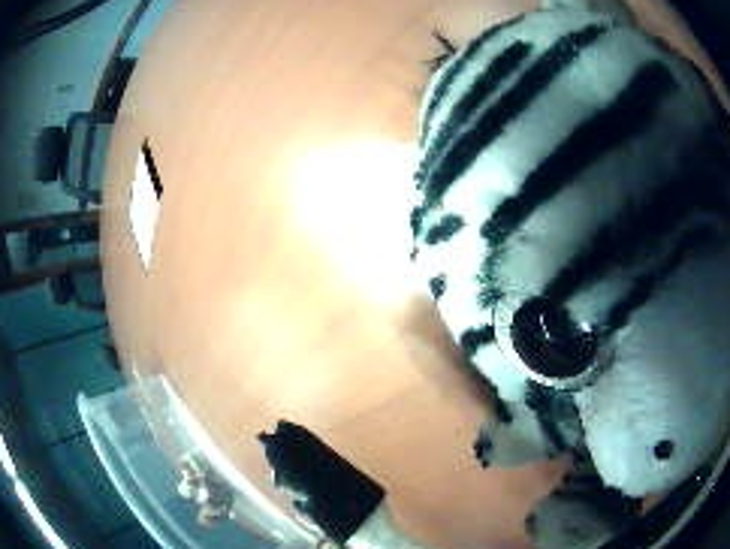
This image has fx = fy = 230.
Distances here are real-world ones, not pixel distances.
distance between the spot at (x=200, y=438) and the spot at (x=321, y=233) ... 40 cm.
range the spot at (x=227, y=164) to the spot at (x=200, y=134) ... 6 cm.
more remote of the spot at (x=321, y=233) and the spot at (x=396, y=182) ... The spot at (x=321, y=233).
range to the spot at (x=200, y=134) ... 15 cm.
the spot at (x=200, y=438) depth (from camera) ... 26 cm.
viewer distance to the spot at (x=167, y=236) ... 20 cm.
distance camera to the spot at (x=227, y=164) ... 13 cm.
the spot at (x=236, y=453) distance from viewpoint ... 23 cm.
